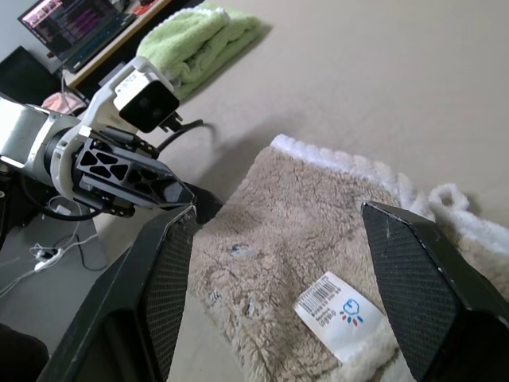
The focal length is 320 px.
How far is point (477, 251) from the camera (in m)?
0.130
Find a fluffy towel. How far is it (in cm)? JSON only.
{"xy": [200, 37], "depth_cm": 38.5}
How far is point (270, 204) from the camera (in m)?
0.206
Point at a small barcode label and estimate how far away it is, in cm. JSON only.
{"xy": [316, 298], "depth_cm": 14.9}
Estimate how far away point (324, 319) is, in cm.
14.0
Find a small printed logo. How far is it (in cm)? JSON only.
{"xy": [351, 308], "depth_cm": 13.8}
